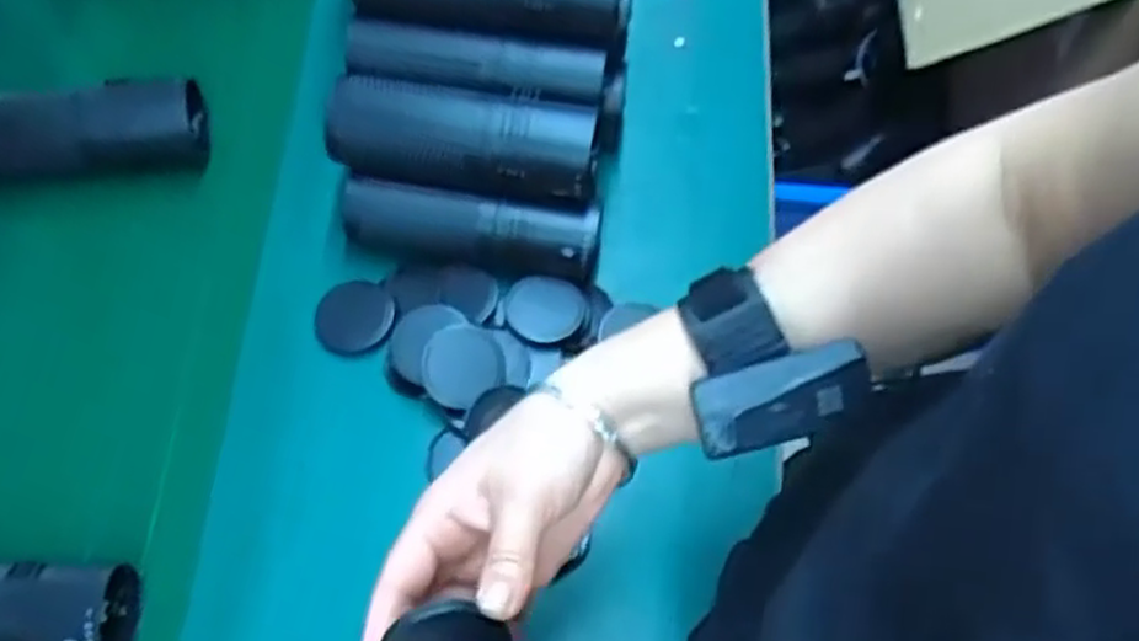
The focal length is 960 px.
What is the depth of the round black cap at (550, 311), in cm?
61.8
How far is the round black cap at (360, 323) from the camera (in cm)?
62.6
